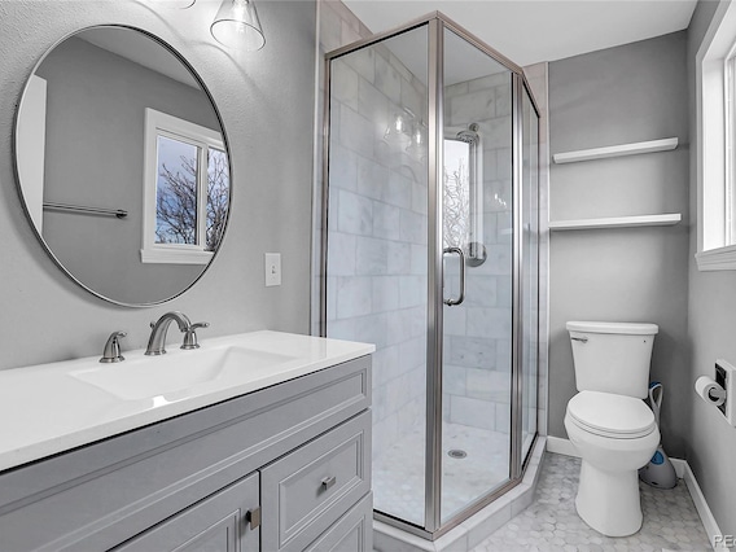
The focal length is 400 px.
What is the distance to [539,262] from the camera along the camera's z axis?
254 cm

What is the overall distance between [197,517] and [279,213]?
1.12 meters

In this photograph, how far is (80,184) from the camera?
1.06 metres

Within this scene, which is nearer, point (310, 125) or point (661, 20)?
point (310, 125)

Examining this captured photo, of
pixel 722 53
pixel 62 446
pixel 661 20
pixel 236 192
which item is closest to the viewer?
pixel 62 446

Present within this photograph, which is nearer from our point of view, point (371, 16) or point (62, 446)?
point (62, 446)

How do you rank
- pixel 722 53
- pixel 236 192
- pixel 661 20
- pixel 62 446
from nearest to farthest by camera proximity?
pixel 62 446 < pixel 236 192 < pixel 722 53 < pixel 661 20

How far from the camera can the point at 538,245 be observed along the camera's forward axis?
2.52m

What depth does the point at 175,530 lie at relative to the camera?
28.1 inches

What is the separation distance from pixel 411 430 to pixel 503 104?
163cm

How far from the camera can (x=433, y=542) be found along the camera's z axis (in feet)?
4.89

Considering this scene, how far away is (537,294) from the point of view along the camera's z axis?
8.21 feet

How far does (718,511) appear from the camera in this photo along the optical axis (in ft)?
5.20

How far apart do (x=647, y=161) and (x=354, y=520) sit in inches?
94.9

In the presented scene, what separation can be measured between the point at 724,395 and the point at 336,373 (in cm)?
152

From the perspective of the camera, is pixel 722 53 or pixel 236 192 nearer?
pixel 236 192

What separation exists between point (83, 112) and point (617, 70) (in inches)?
107

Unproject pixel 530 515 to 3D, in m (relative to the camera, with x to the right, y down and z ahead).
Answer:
(0.75, 1.09, 1.82)

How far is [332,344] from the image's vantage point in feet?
4.09

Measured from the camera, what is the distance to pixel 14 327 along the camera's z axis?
94cm

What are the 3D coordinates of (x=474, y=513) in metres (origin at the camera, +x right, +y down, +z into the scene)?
(0.45, 0.99, 1.67)

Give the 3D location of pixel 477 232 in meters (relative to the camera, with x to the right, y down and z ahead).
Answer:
(0.54, -0.21, 1.98)

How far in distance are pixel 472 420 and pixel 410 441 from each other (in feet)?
1.45
